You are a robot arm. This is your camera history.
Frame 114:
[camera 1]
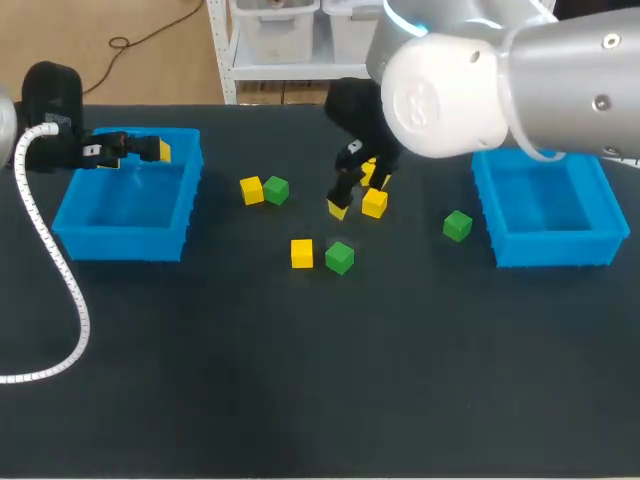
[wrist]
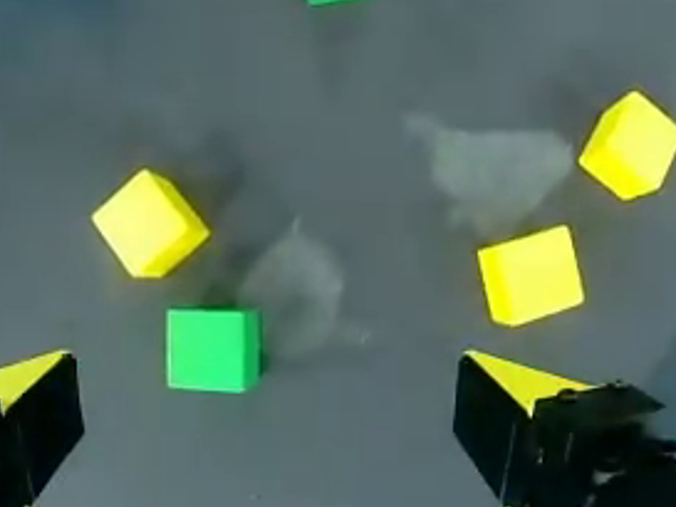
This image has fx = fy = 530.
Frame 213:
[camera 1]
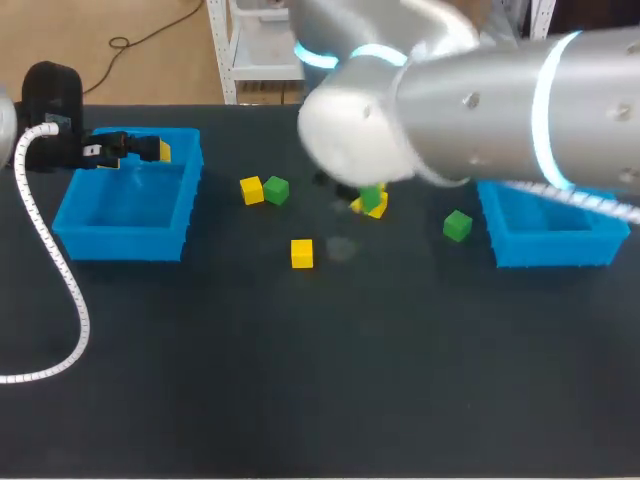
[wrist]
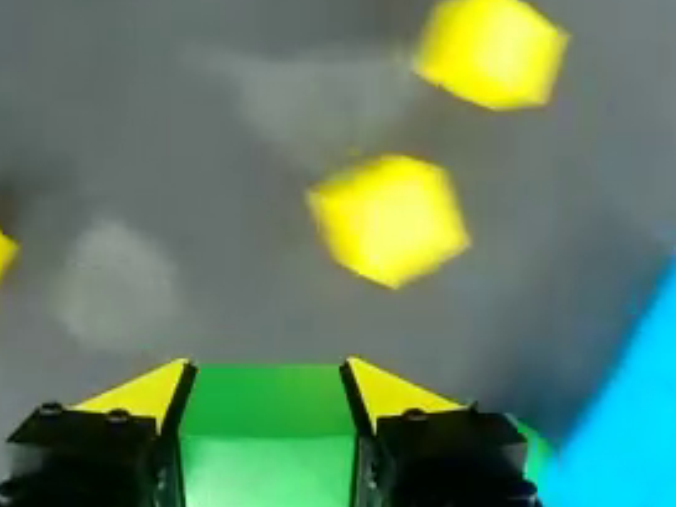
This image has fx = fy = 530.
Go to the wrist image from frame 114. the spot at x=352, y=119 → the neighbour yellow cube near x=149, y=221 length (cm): 9.2
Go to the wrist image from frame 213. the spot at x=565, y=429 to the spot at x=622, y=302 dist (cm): 6.7
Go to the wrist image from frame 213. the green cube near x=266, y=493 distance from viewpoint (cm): 9.6
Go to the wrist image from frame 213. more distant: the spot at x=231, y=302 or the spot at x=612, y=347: spot at x=612, y=347
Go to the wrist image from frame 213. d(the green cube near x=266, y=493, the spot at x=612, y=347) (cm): 20.2
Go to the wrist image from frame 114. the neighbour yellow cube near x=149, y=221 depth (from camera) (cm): 18.7
